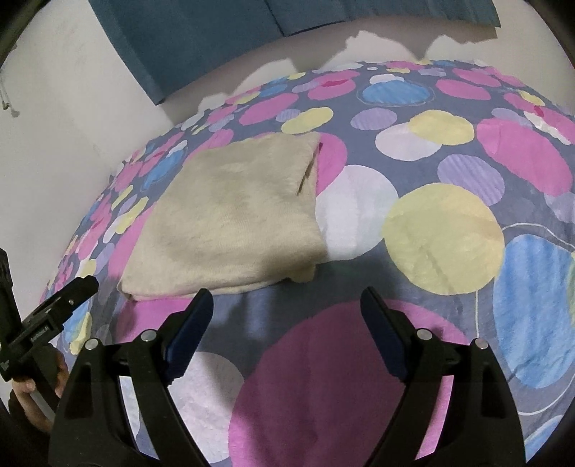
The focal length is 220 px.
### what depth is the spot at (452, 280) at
108 mm.

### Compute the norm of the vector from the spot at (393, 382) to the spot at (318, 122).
339 mm.

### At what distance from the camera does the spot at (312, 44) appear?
488 mm.

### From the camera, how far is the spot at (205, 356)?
136 mm.

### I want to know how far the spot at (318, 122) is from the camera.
315 mm.

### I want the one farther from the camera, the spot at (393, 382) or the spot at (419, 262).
The spot at (419, 262).

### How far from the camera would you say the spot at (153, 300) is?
199 mm.

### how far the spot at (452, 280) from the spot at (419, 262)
26 mm.

